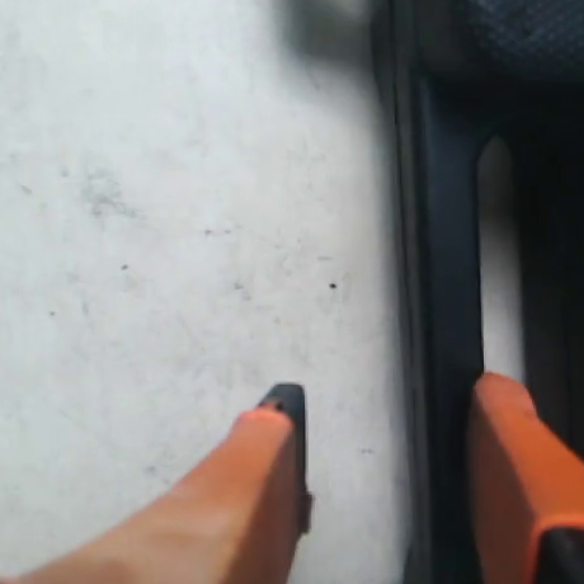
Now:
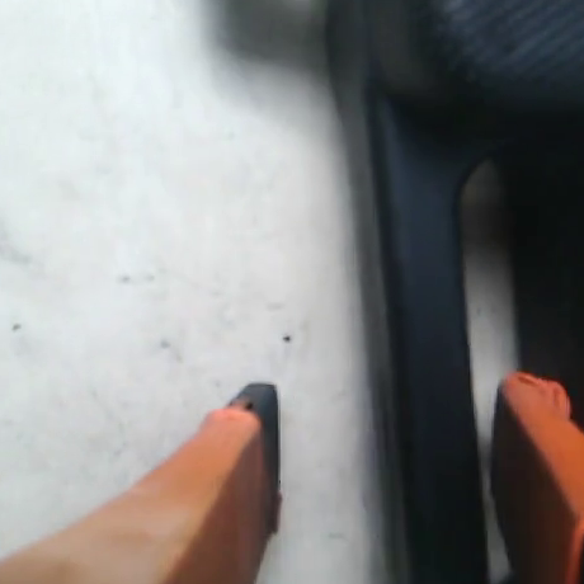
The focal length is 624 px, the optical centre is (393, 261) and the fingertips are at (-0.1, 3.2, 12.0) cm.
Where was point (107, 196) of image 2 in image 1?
[195, 163]
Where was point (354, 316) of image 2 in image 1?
[387, 271]
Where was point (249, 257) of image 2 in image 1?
[304, 216]
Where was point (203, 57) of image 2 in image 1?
[273, 51]
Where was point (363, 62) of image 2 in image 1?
[410, 46]
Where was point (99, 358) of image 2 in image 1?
[187, 295]
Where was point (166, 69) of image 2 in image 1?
[245, 60]
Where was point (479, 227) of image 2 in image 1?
[493, 197]
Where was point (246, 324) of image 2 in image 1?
[301, 272]
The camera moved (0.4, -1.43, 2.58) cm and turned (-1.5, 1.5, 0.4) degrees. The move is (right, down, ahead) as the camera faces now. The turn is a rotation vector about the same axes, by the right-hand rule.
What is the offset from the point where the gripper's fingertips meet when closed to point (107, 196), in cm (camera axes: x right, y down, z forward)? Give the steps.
In image 1: (195, 163)
Lens distortion: small
Corrected for the turn = (195, 163) rotated by (1.5, -1.5, -0.4) degrees = (175, 147)
Shift in x = 175 - 107 = 68 px
Pixels from centre = 175 - 393 = -218 px
Depth = (focal length * move right - pixels from centre * move ahead) / shift = (624 * 0.4 - (-218) * 2.58) / 68 = (249.6 - (-562.44)) / 68 = 812.04 / 68 = 11.9 cm
Right of the camera = (x - centre x) * depth / focal length = (107 - 393) * 11.9 / 624 = -5.5 cm
Down from the camera = (y - centre y) * depth / focal length = (196 - 261) * 11.9 / 624 = -1.2 cm
From the fingertips = (right, down, depth) - fingertips = (-5.5, -1.2, 11.9) - (-0.1, 3.2, 12.0) = (-5.4, -4.4, -0.1) cm
Between the fingers? no
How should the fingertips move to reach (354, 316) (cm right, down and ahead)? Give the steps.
In image 1: (387, 271)
Lens distortion: small
Corrected for the turn = (387, 271) rotated by (1.5, -1.5, -0.4) degrees = (371, 255)
Shift in y = 255 - 316 = -61 px
Pixels from centre = 255 - 261 = -6 px
Depth = (focal length * move down - pixels from centre * move ahead) / shift = (624 * (-1.43) - (-6) * 2.58) / (-61) = (-892.32 - (-15.48)) / (-61) = -876.84 / (-61) = 14.4 cm
Right of the camera = (x - centre x) * depth / focal length = (354 - 393) * 14.4 / 624 = -0.9 cm
Down from the camera = (y - centre y) * depth / focal length = (316 - 261) * 14.4 / 624 = 1.3 cm
From the fingertips = (right, down, depth) - fingertips = (-0.9, 1.3, 14.4) - (-0.1, 3.2, 12.0) = (-0.8, -1.9, 2.4) cm
Between the fingers? no
